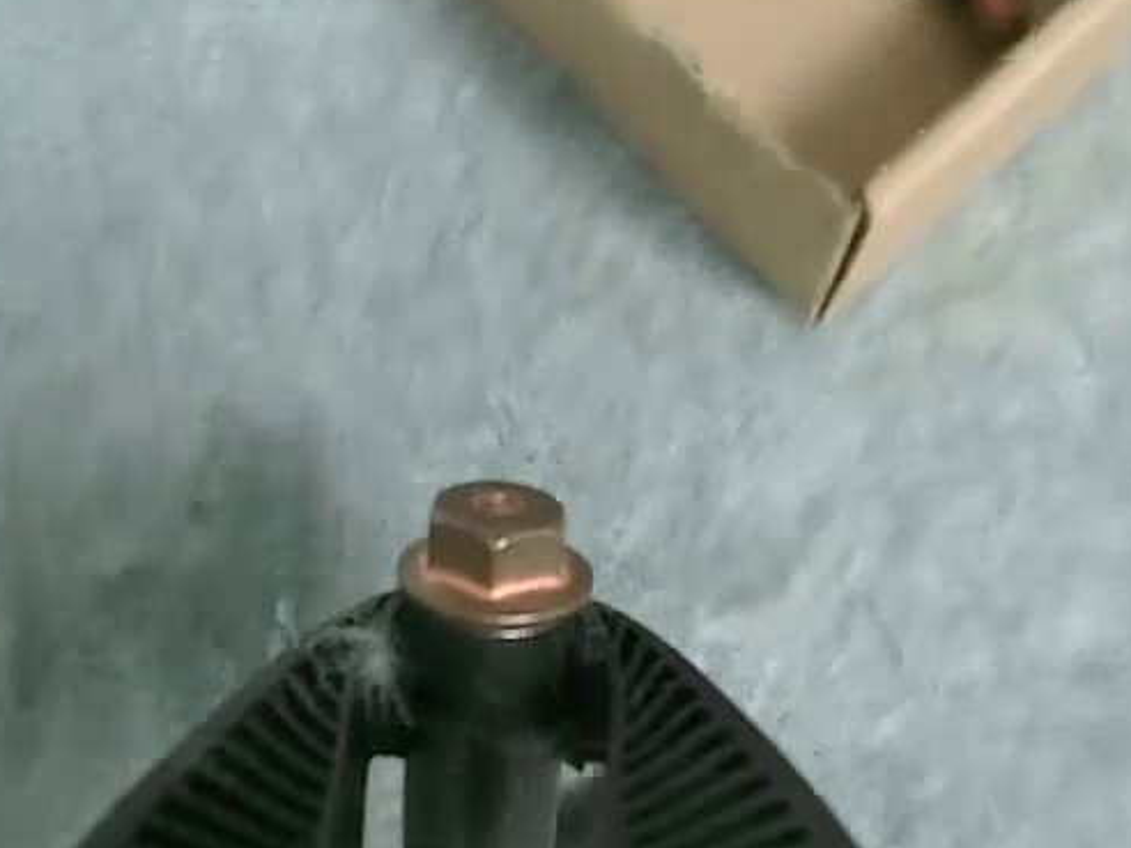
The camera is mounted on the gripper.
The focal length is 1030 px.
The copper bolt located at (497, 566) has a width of 1.9 cm.
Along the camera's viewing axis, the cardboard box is 22.4 cm out.
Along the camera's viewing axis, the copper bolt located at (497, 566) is 10.5 cm out.
